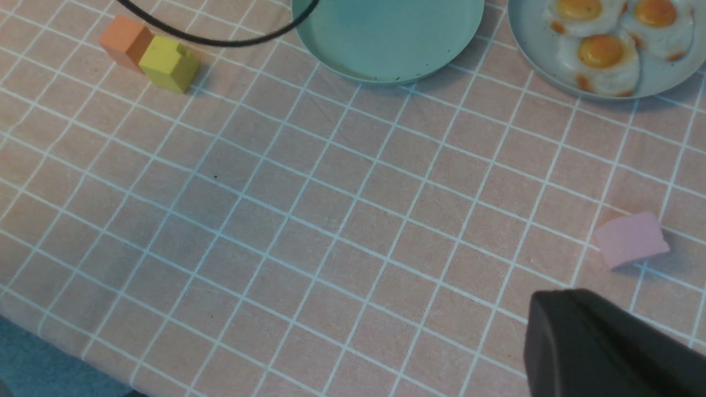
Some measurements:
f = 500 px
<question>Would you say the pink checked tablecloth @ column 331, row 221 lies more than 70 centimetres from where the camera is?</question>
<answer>no</answer>
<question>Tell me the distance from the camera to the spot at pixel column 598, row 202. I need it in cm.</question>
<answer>roughly 42.7 centimetres</answer>
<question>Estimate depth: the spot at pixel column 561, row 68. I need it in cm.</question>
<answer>roughly 47.0 centimetres</answer>
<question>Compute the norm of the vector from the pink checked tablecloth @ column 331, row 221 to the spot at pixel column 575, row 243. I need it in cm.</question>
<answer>roughly 20.6 centimetres</answer>
